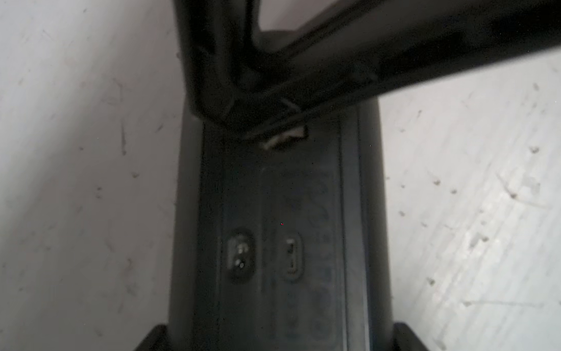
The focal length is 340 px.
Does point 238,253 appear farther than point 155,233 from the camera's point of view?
No

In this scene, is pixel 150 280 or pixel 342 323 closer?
pixel 342 323

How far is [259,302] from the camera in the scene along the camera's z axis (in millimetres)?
79

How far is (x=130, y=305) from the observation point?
11.2 centimetres

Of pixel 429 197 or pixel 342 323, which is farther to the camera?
pixel 429 197

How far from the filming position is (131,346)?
4.39 inches

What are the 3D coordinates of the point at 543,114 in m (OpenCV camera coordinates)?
(0.076, -0.017, 0.098)

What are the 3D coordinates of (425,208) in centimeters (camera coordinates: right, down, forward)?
(4.3, 0.9, 10.2)

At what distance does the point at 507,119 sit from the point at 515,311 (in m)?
0.051

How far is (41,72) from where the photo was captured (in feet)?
0.387

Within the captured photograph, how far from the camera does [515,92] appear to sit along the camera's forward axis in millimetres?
99

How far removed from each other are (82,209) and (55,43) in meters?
0.056

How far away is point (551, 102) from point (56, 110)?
0.513ft

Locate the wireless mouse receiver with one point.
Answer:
(288, 138)

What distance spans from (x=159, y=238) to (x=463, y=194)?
0.305 feet

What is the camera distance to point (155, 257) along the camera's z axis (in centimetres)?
11.1

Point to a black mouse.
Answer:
(274, 242)

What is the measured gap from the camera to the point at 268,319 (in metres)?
0.078

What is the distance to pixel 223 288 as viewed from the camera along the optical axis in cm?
7.9
